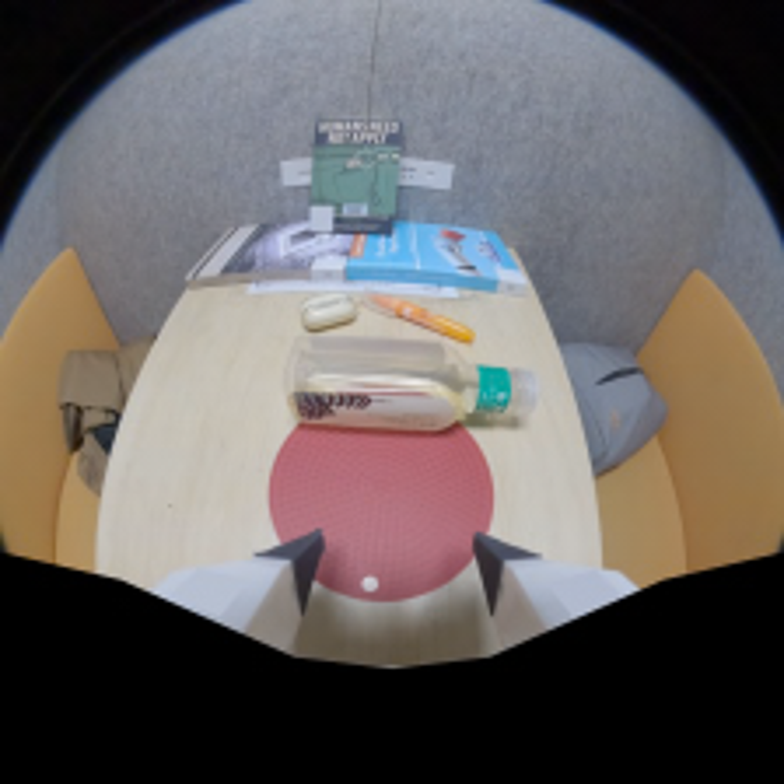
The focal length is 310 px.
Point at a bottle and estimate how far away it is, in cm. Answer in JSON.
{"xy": [330, 379], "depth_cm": 21.3}
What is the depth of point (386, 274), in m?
0.387
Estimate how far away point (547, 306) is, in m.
0.623
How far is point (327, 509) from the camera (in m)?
0.209
